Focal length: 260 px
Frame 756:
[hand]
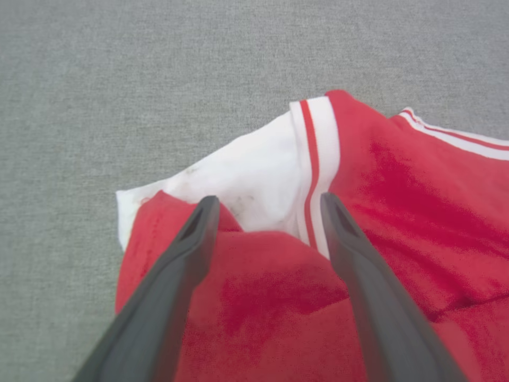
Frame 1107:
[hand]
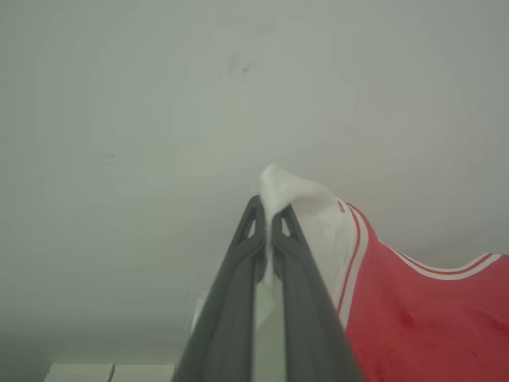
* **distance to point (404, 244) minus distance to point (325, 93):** 81 mm
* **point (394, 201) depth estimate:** 272 mm
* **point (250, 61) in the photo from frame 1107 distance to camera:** 210 mm
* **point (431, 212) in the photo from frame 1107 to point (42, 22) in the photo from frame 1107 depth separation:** 78 mm
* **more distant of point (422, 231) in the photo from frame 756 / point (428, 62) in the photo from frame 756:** point (428, 62) in the photo from frame 756
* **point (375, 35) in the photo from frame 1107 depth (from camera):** 197 mm
